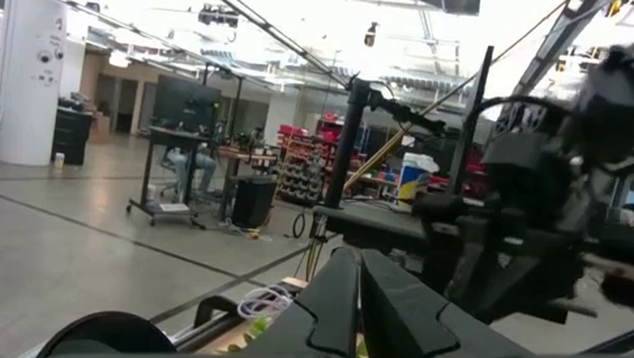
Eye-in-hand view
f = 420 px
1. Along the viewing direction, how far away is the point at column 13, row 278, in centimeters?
227 centimeters
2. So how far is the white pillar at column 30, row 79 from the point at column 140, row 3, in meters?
1.54 meters
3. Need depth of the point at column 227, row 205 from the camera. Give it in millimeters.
3974 millimeters
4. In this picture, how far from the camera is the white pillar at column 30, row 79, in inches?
164 inches
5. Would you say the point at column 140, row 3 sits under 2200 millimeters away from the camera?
no
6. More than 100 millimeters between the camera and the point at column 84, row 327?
yes
